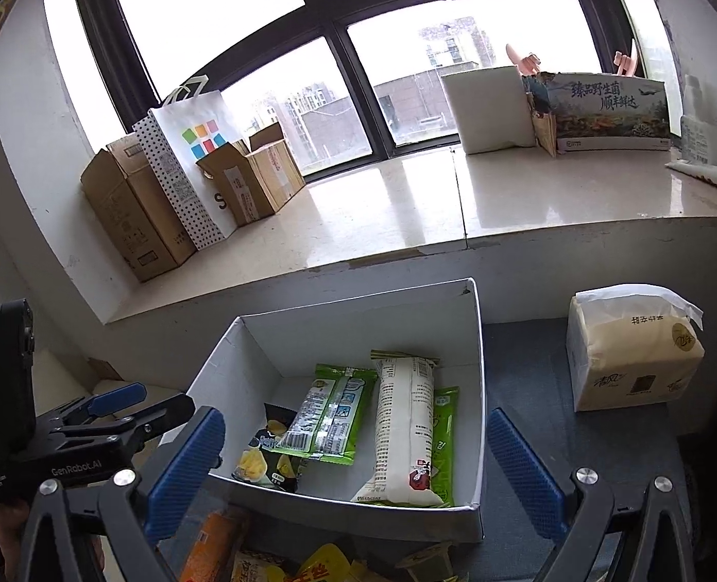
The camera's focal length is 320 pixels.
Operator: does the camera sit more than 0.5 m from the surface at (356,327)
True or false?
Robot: False.
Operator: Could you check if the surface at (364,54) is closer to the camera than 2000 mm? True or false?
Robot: True.
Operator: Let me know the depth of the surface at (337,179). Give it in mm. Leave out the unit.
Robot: 795
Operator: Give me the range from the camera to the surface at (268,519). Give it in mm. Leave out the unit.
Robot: 258
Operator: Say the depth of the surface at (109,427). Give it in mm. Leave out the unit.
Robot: 117
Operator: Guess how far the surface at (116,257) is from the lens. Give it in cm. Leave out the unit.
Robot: 74.1
